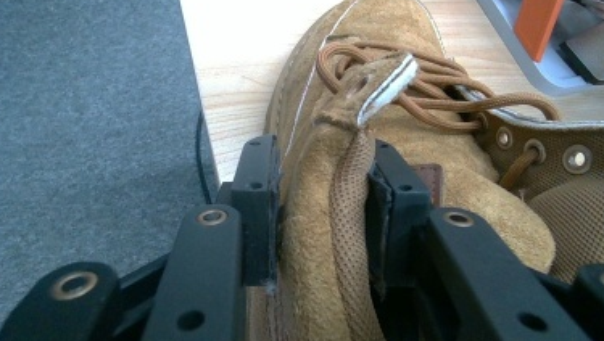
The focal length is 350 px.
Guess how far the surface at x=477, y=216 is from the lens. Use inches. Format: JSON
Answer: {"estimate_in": 3.0}
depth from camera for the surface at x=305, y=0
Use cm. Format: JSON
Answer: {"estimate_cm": 29.3}
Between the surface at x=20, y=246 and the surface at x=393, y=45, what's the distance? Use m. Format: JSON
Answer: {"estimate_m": 0.848}
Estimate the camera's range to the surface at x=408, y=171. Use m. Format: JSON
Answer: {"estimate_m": 0.088}
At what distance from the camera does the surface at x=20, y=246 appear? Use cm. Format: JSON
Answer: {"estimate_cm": 70.1}
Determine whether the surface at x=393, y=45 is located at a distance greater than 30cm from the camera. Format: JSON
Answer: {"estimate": false}
